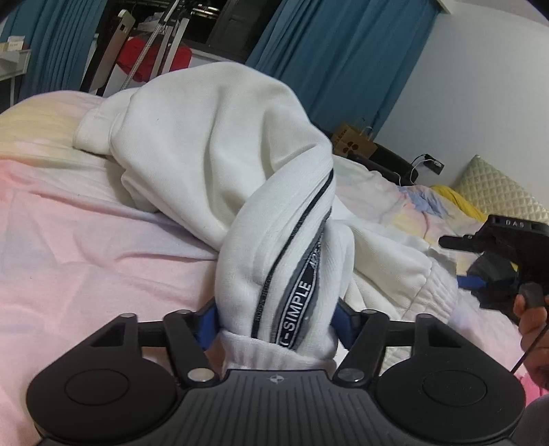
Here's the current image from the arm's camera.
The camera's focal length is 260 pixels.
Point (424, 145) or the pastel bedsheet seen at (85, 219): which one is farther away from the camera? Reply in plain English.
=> From the camera's viewpoint, the farther of point (424, 145) and the pastel bedsheet seen at (85, 219) is point (424, 145).
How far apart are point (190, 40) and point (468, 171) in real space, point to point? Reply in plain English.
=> Point (190, 40) and point (468, 171) are 7.3 feet apart.
